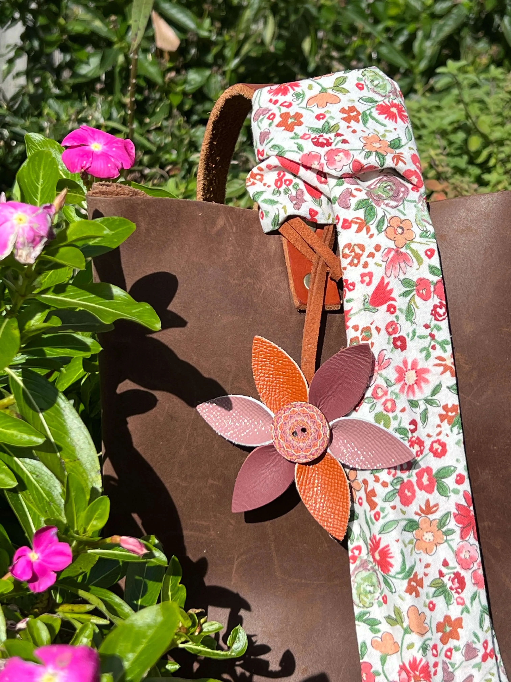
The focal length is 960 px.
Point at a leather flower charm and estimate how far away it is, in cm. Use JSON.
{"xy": [303, 432], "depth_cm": 55.6}
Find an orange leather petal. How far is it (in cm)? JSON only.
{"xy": [326, 494], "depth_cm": 55.4}
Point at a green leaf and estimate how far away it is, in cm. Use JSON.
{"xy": [103, 303], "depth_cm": 49.0}
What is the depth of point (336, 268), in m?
0.573
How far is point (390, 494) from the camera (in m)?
0.548
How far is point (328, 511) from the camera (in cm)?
55.2
